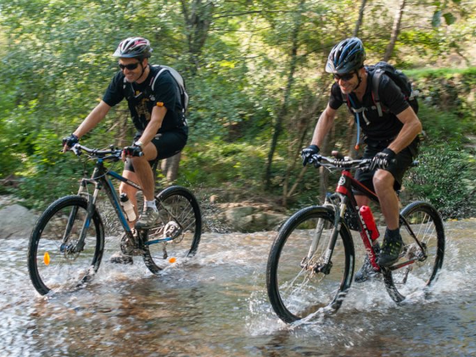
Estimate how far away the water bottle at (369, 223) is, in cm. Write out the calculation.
Opposite edges: (362, 206), (377, 239)
Physical size ≈ 30.9 cm
Size in pixels = √((377 - 362)² + (239 - 206)²) = 36 px
Focal length ≈ 580 px
Depth = focal length × physical size / size in pixels = 580 × 30.9 / 36 = 497.8 cm
